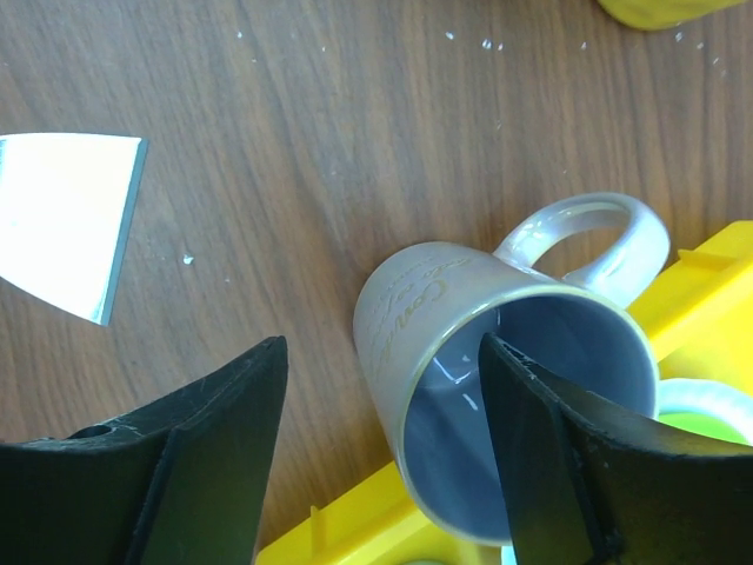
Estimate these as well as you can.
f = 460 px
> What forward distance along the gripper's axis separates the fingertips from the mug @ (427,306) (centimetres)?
About 1.0 cm.
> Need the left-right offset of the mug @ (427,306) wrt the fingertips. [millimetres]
15 mm right.
